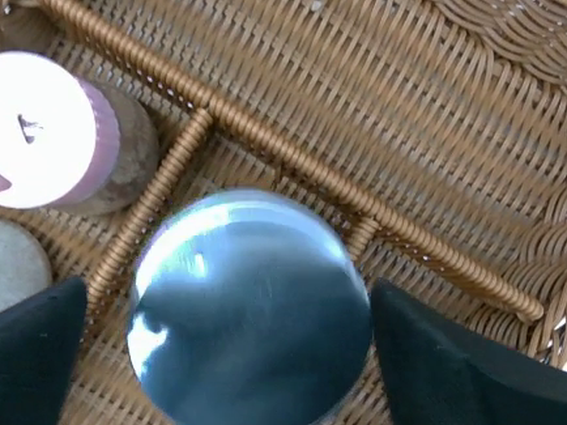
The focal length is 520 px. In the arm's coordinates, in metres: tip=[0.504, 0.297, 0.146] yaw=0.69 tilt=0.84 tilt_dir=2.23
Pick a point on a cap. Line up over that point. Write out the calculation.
Cap: at (30, 132)
Going straight down, the gripper lands at: (226, 287)
Offset right in the image ≈ -0.058 m
Offset up in the image ≈ 0.046 m
Image right, in the arm's axes = (cos(yaw), sin(yaw)) = (cos(0.69), sin(0.69)) = (0.771, 0.637)
Image up, in the arm's axes = (-sin(yaw), cos(yaw)) = (-0.637, 0.771)
Move = offset right · image right + offset up · image up = -0.058 · (0.771, 0.637) + 0.046 · (-0.637, 0.771) = (-0.074, -0.001) m
Target = tip + move = (0.504, 0.297) + (-0.074, -0.001) = (0.430, 0.296) m
Distance to move = √((-0.074)² + (-0.001)²) = 0.074 m
Lined up already (within 0.02 m)? 0.074 ≥ 0.02, so no
